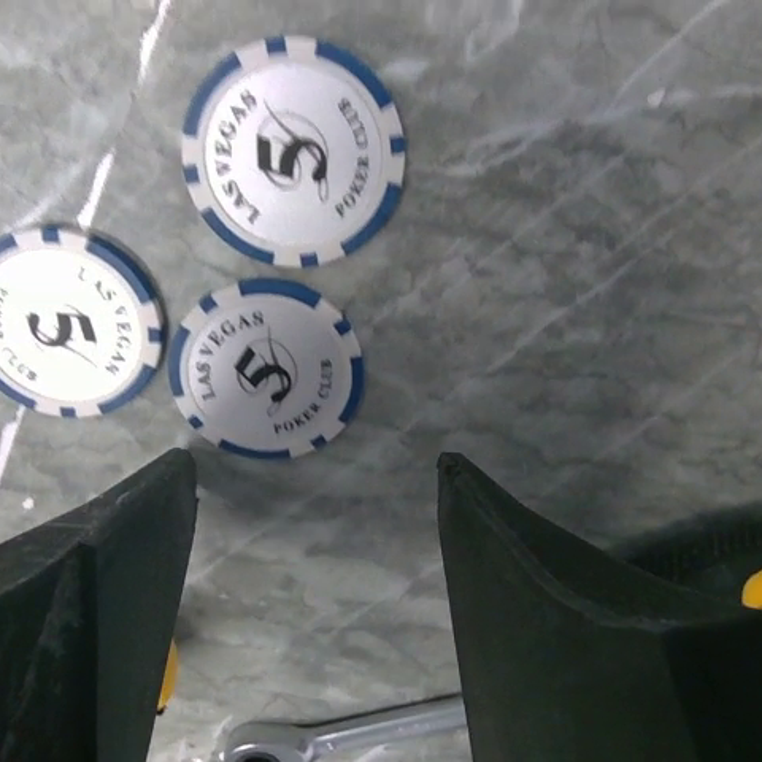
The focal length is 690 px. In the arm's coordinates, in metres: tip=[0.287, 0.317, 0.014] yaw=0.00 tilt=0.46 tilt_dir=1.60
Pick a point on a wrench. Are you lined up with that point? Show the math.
Wrench: pixel (273, 734)
Spot straight below the gripper: (313, 455)
Offset right in the picture ≈ -0.012 m
Offset up in the picture ≈ -0.087 m
Picture right, in the arm's axes = (cos(yaw), sin(yaw)) = (cos(0.00), sin(0.00)) = (1.000, 0.000)
Picture up, in the arm's axes = (-sin(yaw), cos(yaw)) = (0.000, 1.000)
Move = offset right * picture right + offset up * picture up = -0.012 * (1.000, 0.000) + (-0.087) * (0.000, 1.000) = (-0.012, -0.087) m
Goal = tip + move = (0.287, 0.317) + (-0.012, -0.087) = (0.275, 0.230) m
Distance to move = sqrt((-0.012)^2 + (-0.087)^2) = 0.088 m
Lined up (within 0.02 m)? 0.088 >= 0.02, so no
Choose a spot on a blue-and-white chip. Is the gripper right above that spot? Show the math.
Blue-and-white chip: pixel (291, 126)
Spot straight below the gripper: (313, 455)
Offset right in the picture ≈ -0.003 m
Offset up in the picture ≈ 0.069 m
Picture right, in the arm's axes = (cos(yaw), sin(yaw)) = (cos(0.00), sin(0.00)) = (1.000, 0.000)
Picture up, in the arm's axes = (-sin(yaw), cos(yaw)) = (0.000, 1.000)
Move = offset right * picture right + offset up * picture up = -0.003 * (1.000, 0.000) + 0.069 * (0.000, 1.000) = (-0.003, 0.069) m
Goal = tip + move = (0.287, 0.317) + (-0.003, 0.069) = (0.284, 0.386) m
Distance to move = sqrt((-0.003)^2 + 0.069^2) = 0.069 m
Lined up (within 0.02 m)? 0.069 >= 0.02, so no
